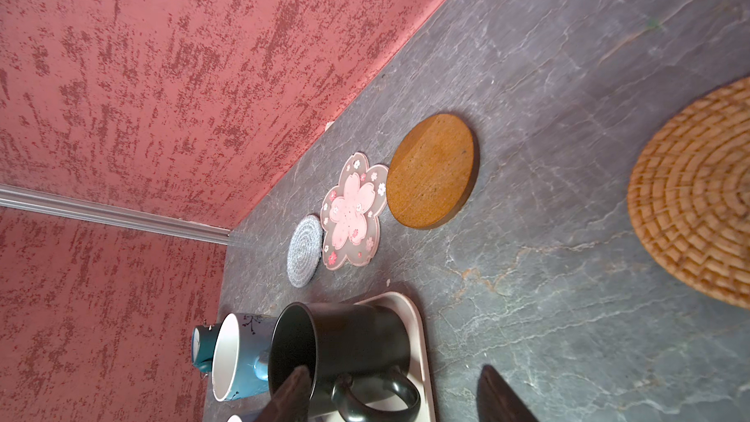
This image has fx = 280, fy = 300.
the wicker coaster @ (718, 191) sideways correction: Right: 0.162 m
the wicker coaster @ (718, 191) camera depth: 0.137 m
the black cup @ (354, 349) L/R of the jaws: Left
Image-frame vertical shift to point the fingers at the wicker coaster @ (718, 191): Up
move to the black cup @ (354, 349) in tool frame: Left: 0.029 m, down: 0.085 m, forward: 0.089 m
